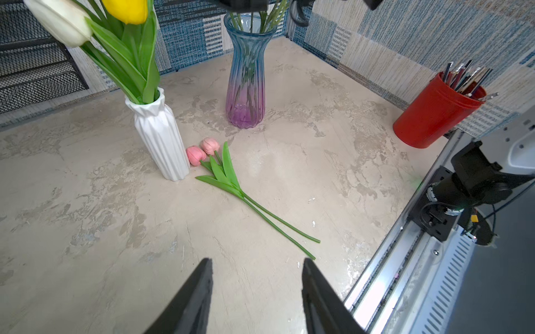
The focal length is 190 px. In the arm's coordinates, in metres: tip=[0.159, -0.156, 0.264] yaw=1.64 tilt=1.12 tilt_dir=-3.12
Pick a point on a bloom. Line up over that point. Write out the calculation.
Bloom: pixel (60, 15)
Going straight down, the gripper lands at: (246, 298)
Error right in the picture: about -0.158 m
Error up in the picture: about 0.158 m
Picture right, in the arm's axes = (cos(yaw), sin(yaw)) = (cos(1.64), sin(1.64)) = (-0.069, 0.998)
Picture up, in the arm's axes = (-sin(yaw), cos(yaw)) = (-0.998, -0.069)
Move = error right * picture right + error up * picture up = -0.158 * (-0.069, 0.998) + 0.158 * (-0.998, -0.069) = (-0.147, -0.169) m
Target = tip + move = (0.159, -0.156) + (-0.147, -0.169) = (0.012, -0.325) m
Distance to move = sqrt((-0.147)^2 + (-0.169)^2) = 0.224 m
Lined up before the move (within 0.02 m)? 0.224 >= 0.02, so no
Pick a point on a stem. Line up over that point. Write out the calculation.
Stem: pixel (244, 194)
Going straight down, the gripper lands at: (246, 298)
Error right in the picture: about -0.009 m
Error up in the picture: about 0.168 m
Picture right, in the arm's axes = (cos(yaw), sin(yaw)) = (cos(1.64), sin(1.64)) = (-0.069, 0.998)
Picture up, in the arm's axes = (-sin(yaw), cos(yaw)) = (-0.998, -0.069)
Move = error right * picture right + error up * picture up = -0.009 * (-0.069, 0.998) + 0.168 * (-0.998, -0.069) = (-0.167, -0.021) m
Target = tip + move = (0.159, -0.156) + (-0.167, -0.021) = (-0.008, -0.177) m
Distance to move = sqrt((-0.167)^2 + (-0.021)^2) = 0.168 m
Lined up before the move (within 0.02 m)? 0.168 >= 0.02, so no
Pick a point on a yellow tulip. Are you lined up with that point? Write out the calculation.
Yellow tulip: pixel (129, 10)
Going straight down, the gripper lands at: (246, 298)
Error right in the picture: about -0.104 m
Error up in the picture: about 0.161 m
Picture right, in the arm's axes = (cos(yaw), sin(yaw)) = (cos(1.64), sin(1.64)) = (-0.069, 0.998)
Picture up, in the arm's axes = (-sin(yaw), cos(yaw)) = (-0.998, -0.069)
Move = error right * picture right + error up * picture up = -0.104 * (-0.069, 0.998) + 0.161 * (-0.998, -0.069) = (-0.154, -0.115) m
Target = tip + move = (0.159, -0.156) + (-0.154, -0.115) = (0.005, -0.271) m
Distance to move = sqrt((-0.154)^2 + (-0.115)^2) = 0.192 m
Lined up (within 0.02 m)? 0.192 >= 0.02, so no
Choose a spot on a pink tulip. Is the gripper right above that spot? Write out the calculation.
Pink tulip: pixel (196, 153)
Going straight down, the gripper lands at: (246, 298)
Error right in the picture: about -0.115 m
Error up in the picture: about 0.238 m
Picture right, in the arm's axes = (cos(yaw), sin(yaw)) = (cos(1.64), sin(1.64)) = (-0.069, 0.998)
Picture up, in the arm's axes = (-sin(yaw), cos(yaw)) = (-0.998, -0.069)
Move = error right * picture right + error up * picture up = -0.115 * (-0.069, 0.998) + 0.238 * (-0.998, -0.069) = (-0.230, -0.131) m
Target = tip + move = (0.159, -0.156) + (-0.230, -0.131) = (-0.071, -0.287) m
Distance to move = sqrt((-0.230)^2 + (-0.131)^2) = 0.265 m
Lined up (within 0.02 m)? 0.265 >= 0.02, so no
